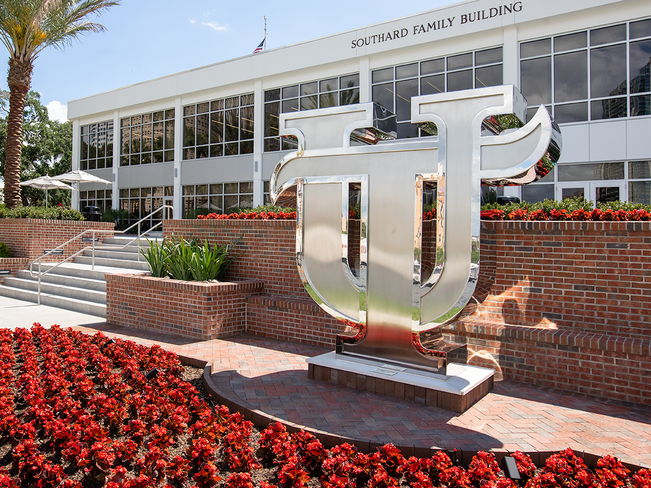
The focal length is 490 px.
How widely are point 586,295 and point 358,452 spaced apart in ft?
11.4

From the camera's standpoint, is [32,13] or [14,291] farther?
[32,13]

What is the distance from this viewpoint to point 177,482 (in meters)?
3.25

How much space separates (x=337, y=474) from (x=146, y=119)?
27.2 meters

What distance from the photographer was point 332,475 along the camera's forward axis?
3.13 m

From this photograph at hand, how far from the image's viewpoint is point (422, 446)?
12.2 ft

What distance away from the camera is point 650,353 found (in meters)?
4.81

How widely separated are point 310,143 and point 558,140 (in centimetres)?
247

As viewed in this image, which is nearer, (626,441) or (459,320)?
(626,441)

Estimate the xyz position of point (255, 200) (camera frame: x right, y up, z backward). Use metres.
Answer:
(-3.22, 2.00, -22.26)

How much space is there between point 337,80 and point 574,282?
54.9 feet

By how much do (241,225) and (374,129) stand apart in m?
3.73

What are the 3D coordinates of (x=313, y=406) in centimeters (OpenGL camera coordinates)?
(-11, -151, -456)

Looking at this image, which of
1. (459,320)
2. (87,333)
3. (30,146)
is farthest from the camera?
(30,146)

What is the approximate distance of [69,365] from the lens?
17.9 ft

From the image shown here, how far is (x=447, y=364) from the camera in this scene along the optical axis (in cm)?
494

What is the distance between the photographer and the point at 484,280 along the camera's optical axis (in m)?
5.46

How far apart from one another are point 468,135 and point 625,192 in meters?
13.4

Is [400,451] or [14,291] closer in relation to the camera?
[400,451]

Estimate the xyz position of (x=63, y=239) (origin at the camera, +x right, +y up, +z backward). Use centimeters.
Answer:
(-787, 12, -1432)

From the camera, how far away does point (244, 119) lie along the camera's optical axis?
76.1 feet

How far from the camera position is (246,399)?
468cm

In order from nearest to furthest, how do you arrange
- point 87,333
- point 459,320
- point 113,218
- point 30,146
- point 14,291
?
point 459,320, point 87,333, point 14,291, point 113,218, point 30,146
